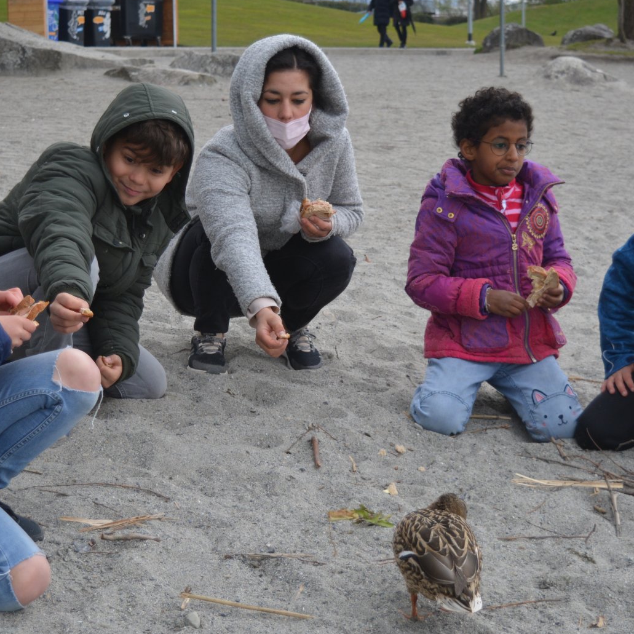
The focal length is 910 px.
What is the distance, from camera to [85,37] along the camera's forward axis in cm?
2056

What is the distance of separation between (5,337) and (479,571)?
50.4 inches

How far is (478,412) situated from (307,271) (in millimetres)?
943

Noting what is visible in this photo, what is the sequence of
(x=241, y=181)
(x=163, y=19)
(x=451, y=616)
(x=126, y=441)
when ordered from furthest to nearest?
1. (x=163, y=19)
2. (x=241, y=181)
3. (x=126, y=441)
4. (x=451, y=616)

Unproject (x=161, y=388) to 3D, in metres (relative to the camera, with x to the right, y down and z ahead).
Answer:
(-0.60, 0.28, 3.51)

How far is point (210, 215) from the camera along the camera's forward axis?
3580mm

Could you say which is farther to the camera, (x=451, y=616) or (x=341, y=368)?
(x=341, y=368)

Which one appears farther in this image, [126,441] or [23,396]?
[126,441]

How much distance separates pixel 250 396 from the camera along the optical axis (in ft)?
11.9

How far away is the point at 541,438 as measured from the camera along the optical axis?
357 centimetres

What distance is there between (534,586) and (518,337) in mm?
1350

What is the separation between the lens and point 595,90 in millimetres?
14624

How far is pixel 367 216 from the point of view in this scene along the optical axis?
692 cm

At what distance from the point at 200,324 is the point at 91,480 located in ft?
4.07

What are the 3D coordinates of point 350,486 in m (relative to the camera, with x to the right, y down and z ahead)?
(0.11, 0.56, 3.00)

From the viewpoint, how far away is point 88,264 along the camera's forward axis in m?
2.81

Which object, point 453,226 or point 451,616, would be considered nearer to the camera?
point 451,616

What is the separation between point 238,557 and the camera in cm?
252

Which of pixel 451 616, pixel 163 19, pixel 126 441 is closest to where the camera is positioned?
pixel 451 616

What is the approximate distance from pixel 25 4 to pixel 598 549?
66.3 feet

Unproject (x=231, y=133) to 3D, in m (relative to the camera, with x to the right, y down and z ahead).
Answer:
(-0.36, -0.77, 3.78)

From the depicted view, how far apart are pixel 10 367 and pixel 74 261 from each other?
39cm

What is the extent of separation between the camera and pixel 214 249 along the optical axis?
139 inches
